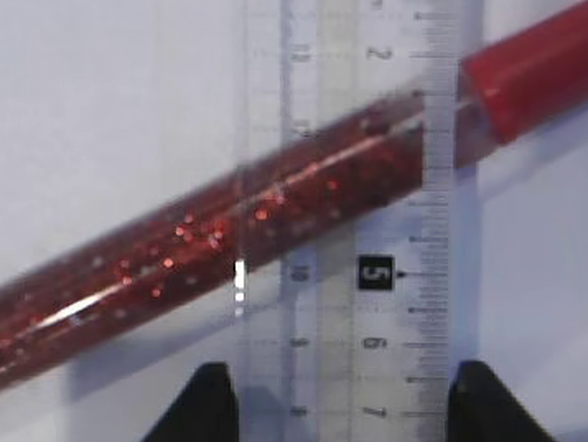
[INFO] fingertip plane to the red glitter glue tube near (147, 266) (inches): 0.3
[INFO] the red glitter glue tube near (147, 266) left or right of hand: left
